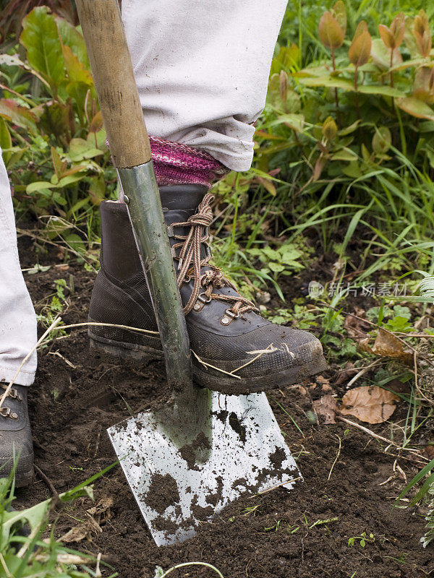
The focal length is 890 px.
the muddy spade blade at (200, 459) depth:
1113 mm.
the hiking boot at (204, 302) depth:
1130 mm.
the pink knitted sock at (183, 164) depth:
1105 mm.
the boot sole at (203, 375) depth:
1118 mm.
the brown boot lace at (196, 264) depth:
1134 mm.
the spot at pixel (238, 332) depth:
1112 mm.
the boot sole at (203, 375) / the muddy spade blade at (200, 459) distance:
104 mm.
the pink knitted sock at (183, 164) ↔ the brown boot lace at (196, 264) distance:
127 mm.
